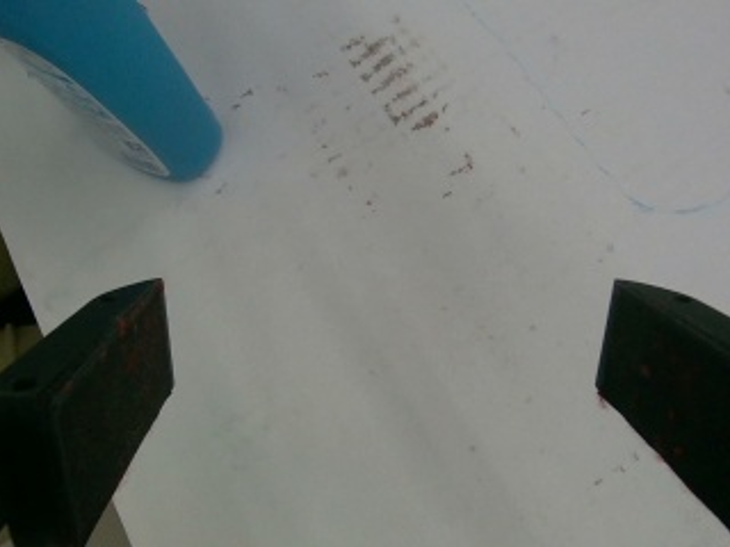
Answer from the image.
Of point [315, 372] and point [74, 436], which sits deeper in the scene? Point [315, 372]
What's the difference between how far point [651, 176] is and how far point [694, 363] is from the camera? Roughly 16.4 centimeters
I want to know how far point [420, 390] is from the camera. Roughly 22.1 centimeters
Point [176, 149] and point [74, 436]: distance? Roughly 18.6 centimeters
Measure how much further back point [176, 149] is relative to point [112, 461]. Roughly 15.1 centimeters
